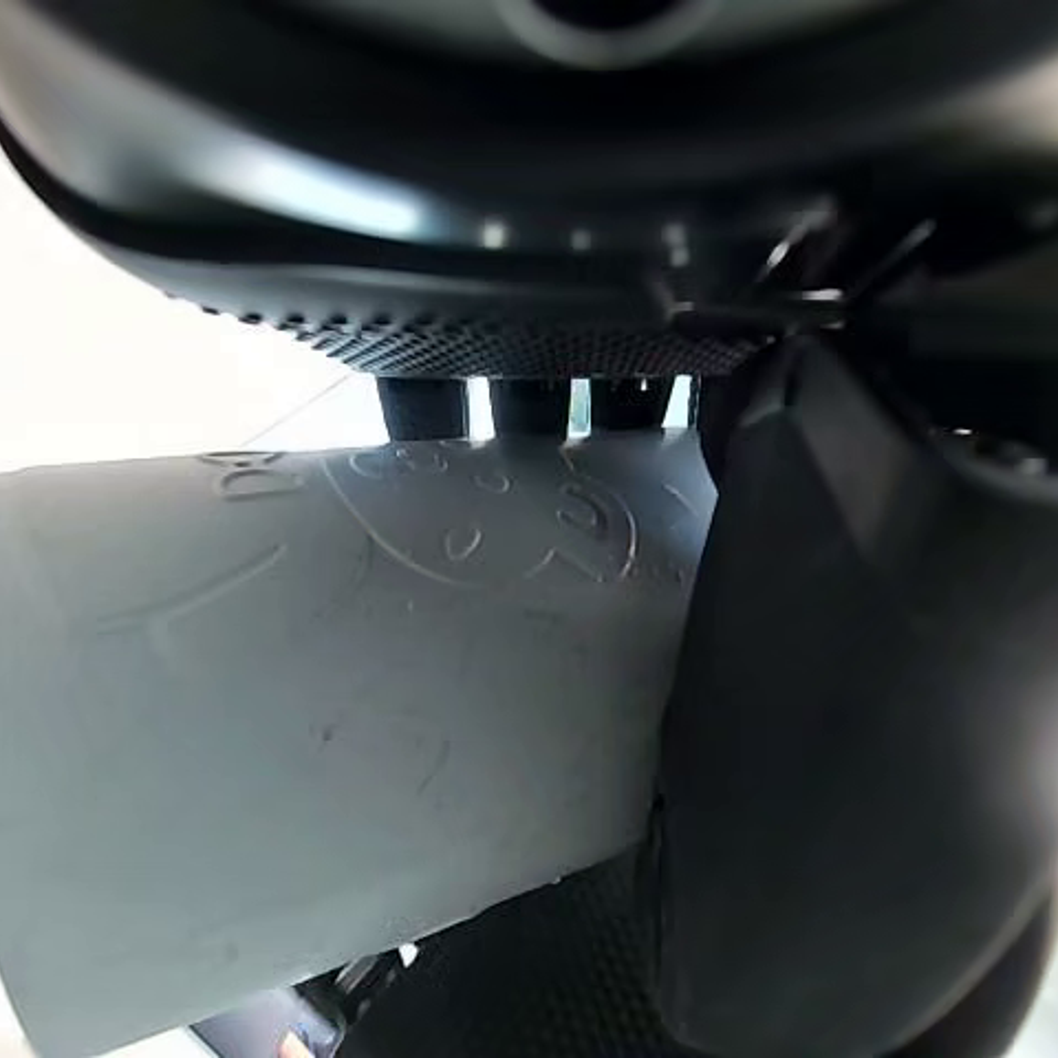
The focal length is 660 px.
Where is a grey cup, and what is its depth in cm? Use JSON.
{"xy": [303, 706], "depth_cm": 6.9}
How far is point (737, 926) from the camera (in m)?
0.066
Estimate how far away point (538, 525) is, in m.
0.085
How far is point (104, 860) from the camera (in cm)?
6.3
